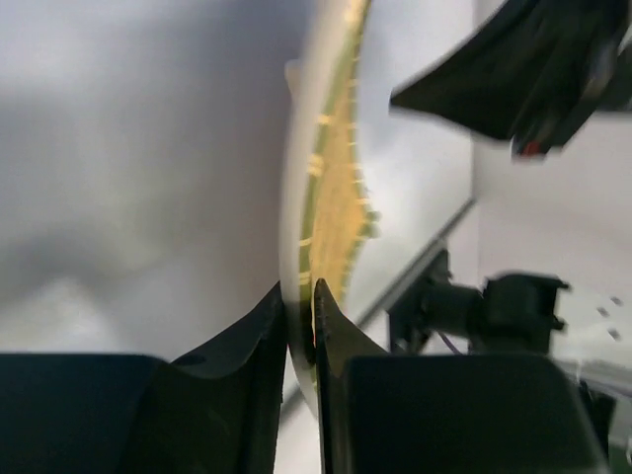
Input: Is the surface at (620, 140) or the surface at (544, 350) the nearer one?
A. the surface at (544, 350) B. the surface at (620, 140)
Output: A
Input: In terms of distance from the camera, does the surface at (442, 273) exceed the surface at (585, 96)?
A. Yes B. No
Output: A
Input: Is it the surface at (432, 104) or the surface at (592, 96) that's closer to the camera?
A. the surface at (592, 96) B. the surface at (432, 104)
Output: A
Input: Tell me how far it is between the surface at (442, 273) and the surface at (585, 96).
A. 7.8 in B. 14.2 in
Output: B
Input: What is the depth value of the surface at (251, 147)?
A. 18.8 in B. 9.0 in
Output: B
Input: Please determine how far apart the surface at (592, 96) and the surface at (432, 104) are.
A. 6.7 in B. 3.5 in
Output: B
